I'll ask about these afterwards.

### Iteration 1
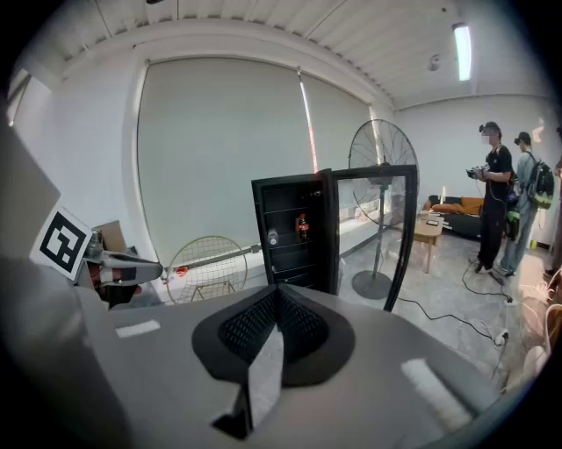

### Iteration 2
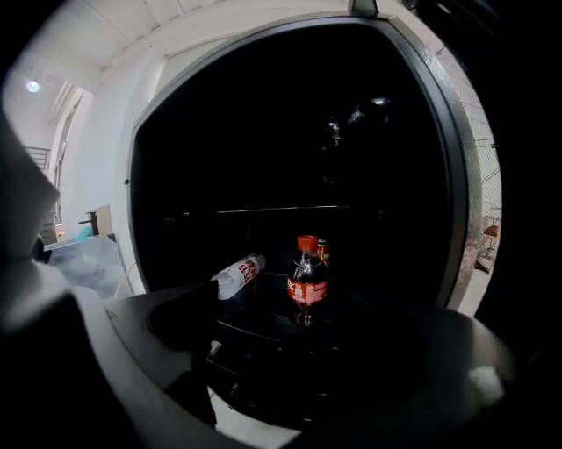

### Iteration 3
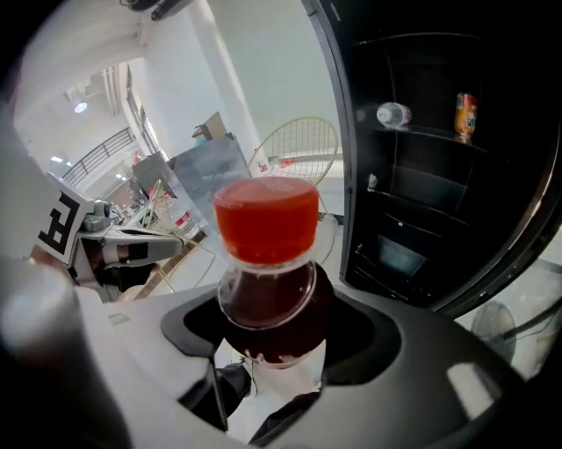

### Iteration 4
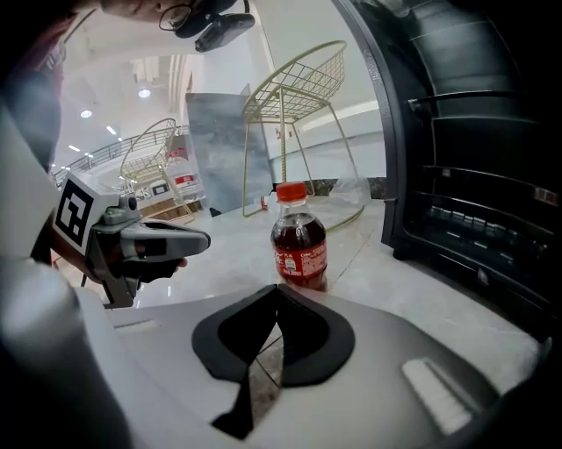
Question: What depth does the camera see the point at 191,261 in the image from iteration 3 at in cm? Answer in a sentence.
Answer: The camera sees the point at 191,261 in the image from iteration 3 at a depth of 108.7 centimetres.

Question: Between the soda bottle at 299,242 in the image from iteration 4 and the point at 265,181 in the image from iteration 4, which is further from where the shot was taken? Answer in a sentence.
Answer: Between the point at 265,181 in the image from iteration 4 and the soda bottle at 299,242 in the image from iteration 4, the greater distance from the camera belongs to the point at 265,181 in the image from iteration 4.

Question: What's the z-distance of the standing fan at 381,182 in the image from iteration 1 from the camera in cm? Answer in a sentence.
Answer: Along the camera's viewing axis, the standing fan at 381,182 in the image from iteration 1 is 43.4 centimetres out.

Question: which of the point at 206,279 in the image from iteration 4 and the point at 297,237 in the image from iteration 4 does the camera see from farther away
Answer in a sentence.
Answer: Between the point at 206,279 in the image from iteration 4 and the point at 297,237 in the image from iteration 4, the one lying at greater depth is the point at 206,279 in the image from iteration 4.

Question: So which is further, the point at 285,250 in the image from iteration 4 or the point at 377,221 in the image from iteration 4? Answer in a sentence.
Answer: Of the point at 285,250 in the image from iteration 4 and the point at 377,221 in the image from iteration 4, the one with the larger depth is the point at 377,221 in the image from iteration 4.

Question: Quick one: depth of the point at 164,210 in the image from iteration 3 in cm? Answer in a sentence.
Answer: The z-distance from the camera to the point at 164,210 in the image from iteration 3 is 101.0 centimetres.

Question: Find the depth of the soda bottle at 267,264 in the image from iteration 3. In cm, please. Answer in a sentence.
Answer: The camera depth at the soda bottle at 267,264 in the image from iteration 3 is 6.6 centimetres.

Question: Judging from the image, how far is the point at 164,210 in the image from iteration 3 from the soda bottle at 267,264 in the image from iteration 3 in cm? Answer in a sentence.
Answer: The Euclidean distance from the point at 164,210 in the image from iteration 3 to the soda bottle at 267,264 in the image from iteration 3 measures 140.8 centimetres.

